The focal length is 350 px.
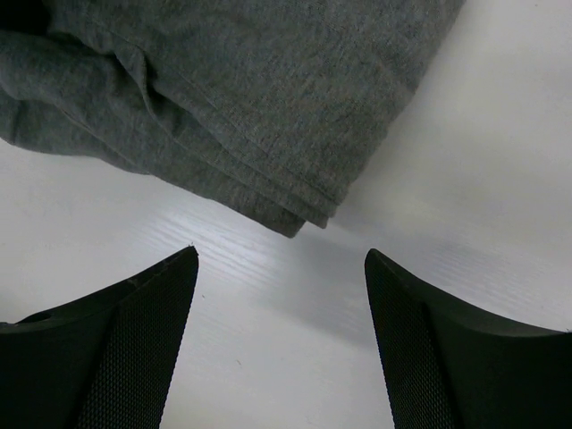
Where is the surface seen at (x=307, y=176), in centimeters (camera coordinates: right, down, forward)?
(0.7, -1.9, 17.0)

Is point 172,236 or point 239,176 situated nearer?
point 239,176

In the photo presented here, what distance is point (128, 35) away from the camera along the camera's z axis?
0.174 meters

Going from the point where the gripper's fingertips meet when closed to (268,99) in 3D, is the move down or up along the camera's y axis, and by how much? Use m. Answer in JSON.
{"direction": "up", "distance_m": 0.075}

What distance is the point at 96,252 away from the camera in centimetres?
25.1

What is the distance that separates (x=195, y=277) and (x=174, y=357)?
0.112 feet

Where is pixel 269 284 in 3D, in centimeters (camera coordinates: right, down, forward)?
(-1.6, 4.7, 23.5)

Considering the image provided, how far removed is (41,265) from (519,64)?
347 mm

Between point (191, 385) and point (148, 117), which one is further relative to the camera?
point (191, 385)

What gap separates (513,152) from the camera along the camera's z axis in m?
0.193

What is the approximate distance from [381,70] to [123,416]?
0.167m

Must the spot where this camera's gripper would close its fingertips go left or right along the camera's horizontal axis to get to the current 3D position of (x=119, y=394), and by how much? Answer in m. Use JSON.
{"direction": "left", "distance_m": 0.037}

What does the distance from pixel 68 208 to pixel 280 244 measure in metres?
0.157

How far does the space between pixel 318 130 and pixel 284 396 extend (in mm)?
197

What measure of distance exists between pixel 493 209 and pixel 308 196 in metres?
0.115

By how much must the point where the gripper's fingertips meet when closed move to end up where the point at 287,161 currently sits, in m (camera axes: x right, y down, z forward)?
(0.003, -0.046, 0.019)

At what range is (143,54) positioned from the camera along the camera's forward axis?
17.2 centimetres

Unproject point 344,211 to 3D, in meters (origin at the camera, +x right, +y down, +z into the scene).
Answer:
(0.031, -0.003, 0.214)

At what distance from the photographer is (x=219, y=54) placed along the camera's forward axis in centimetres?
16.7

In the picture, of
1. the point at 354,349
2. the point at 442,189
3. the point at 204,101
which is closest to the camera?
the point at 204,101

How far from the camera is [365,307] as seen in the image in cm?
22.8

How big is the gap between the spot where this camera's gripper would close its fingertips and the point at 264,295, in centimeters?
9.6

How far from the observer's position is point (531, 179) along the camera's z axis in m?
0.195

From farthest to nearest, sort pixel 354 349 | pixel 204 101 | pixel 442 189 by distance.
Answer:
1. pixel 354 349
2. pixel 442 189
3. pixel 204 101

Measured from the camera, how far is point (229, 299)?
243 mm

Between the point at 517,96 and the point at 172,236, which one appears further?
the point at 172,236

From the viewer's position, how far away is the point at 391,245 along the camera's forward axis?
21.5cm
